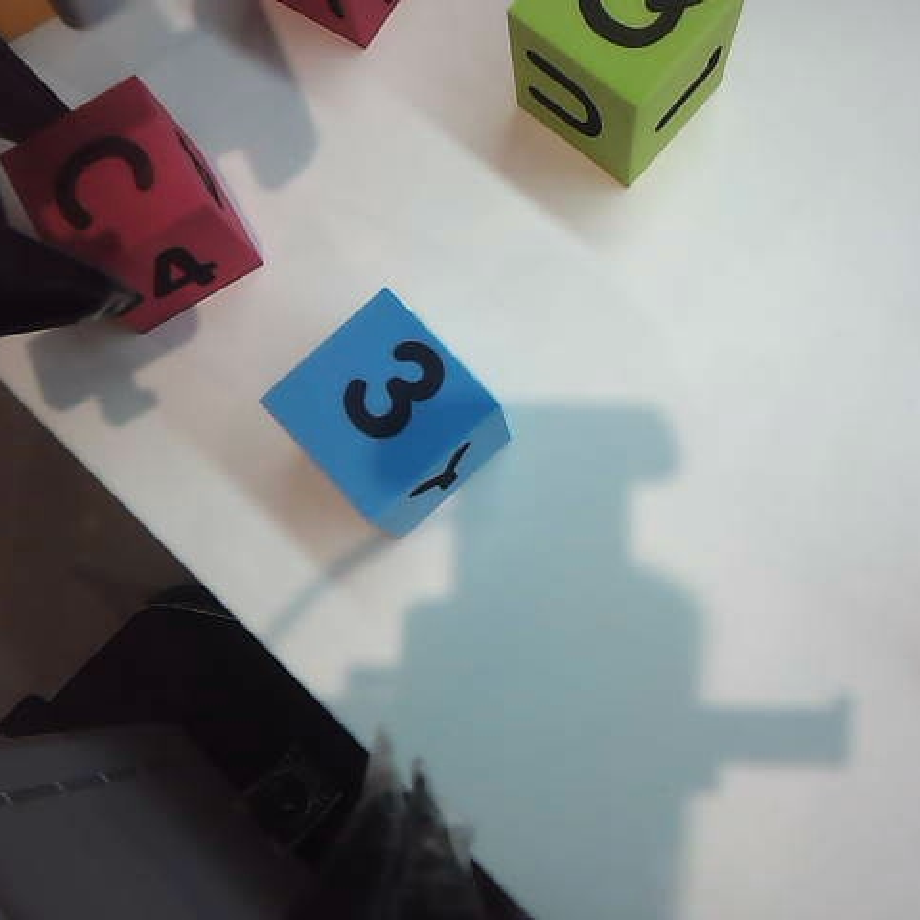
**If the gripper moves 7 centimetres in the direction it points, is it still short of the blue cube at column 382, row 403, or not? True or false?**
true

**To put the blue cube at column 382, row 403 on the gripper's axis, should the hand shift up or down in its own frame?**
down

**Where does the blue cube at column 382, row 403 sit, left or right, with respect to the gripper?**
left

